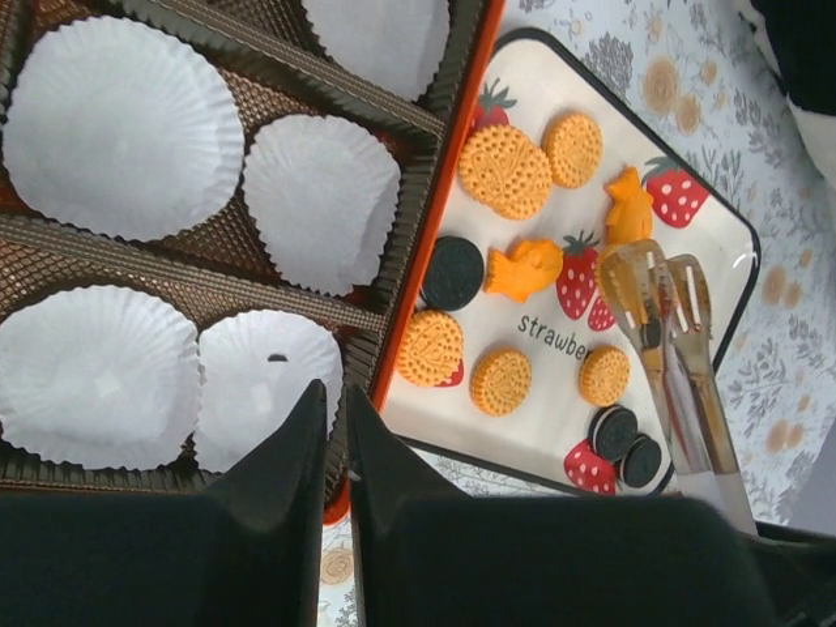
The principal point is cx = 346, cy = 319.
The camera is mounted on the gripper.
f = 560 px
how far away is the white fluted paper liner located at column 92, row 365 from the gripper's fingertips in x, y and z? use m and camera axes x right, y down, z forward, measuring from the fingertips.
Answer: [-0.121, 0.003, 0.121]
